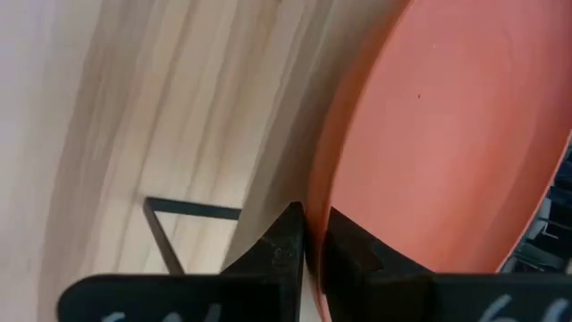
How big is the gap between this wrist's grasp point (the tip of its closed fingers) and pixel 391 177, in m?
0.050

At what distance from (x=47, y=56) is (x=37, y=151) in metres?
0.061

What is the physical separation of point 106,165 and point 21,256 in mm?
81

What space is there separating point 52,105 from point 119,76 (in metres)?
0.044

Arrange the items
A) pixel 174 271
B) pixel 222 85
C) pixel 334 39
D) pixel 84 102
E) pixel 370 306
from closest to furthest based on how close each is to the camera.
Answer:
pixel 370 306 → pixel 334 39 → pixel 174 271 → pixel 84 102 → pixel 222 85

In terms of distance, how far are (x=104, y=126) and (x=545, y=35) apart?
27.5 centimetres

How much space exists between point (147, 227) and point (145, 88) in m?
0.113

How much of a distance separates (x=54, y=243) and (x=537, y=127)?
0.334m

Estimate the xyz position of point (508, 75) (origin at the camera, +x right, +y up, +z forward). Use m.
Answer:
(0.125, 0.049, 0.161)

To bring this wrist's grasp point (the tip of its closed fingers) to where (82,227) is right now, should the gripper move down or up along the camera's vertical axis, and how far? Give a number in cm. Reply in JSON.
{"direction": "down", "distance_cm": 3.0}

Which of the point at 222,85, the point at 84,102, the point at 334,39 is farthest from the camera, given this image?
the point at 222,85

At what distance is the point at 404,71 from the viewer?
4.60 inches

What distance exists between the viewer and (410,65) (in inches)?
4.64

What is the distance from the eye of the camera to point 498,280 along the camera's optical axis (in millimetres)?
35

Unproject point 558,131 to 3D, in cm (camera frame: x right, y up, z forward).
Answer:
(16.9, 1.9, 17.7)

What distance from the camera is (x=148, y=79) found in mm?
210

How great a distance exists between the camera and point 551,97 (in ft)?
0.565

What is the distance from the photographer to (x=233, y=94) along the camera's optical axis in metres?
0.249

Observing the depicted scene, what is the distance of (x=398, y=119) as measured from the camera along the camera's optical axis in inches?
4.95

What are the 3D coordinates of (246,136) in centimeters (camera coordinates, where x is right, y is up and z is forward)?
(-3.5, 2.4, 26.6)

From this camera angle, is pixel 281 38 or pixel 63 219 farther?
pixel 281 38

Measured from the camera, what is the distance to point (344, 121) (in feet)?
0.288

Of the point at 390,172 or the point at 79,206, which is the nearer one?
the point at 390,172

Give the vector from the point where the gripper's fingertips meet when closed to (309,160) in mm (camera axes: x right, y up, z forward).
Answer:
(-1, 19, 3)

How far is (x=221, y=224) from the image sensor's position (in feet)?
0.916

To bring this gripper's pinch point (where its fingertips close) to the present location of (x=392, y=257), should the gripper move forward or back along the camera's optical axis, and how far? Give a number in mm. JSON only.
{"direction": "back", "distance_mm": 44}

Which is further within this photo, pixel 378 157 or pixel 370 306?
pixel 378 157
